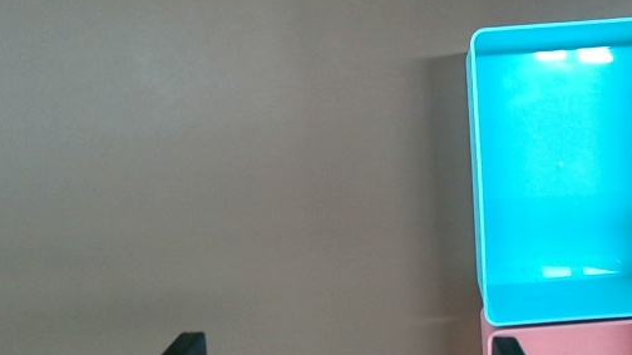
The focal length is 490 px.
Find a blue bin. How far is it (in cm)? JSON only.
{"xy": [587, 108], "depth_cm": 59.9}
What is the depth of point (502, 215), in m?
0.613
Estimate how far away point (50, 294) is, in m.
0.628
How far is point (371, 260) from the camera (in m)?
0.619
